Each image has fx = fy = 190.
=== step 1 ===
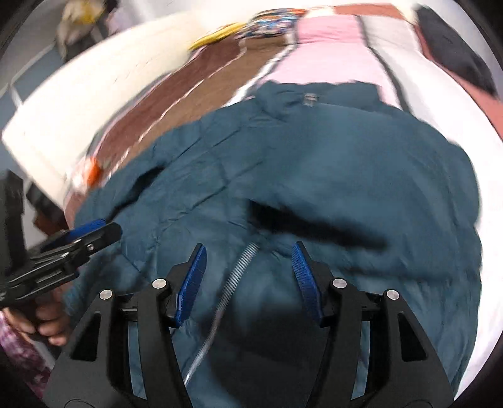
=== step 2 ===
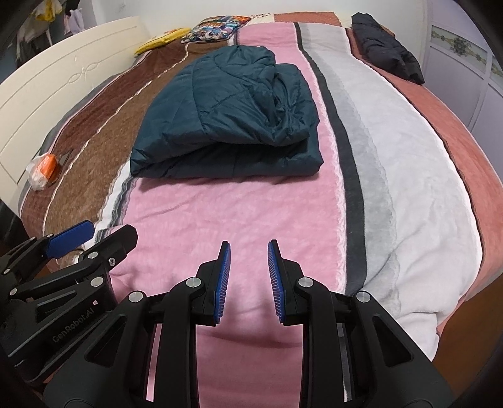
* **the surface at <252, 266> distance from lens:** 21.1 centimeters
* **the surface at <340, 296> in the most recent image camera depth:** 7.1 centimeters
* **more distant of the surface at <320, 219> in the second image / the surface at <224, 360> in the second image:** The surface at <320, 219> in the second image
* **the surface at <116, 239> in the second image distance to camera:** 10.0 centimeters
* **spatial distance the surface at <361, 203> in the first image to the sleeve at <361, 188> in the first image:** 1.4 centimeters
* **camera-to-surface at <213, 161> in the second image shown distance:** 24.8 centimeters
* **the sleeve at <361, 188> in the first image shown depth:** 14.6 centimeters
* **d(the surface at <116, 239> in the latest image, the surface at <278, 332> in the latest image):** 18.1 centimeters
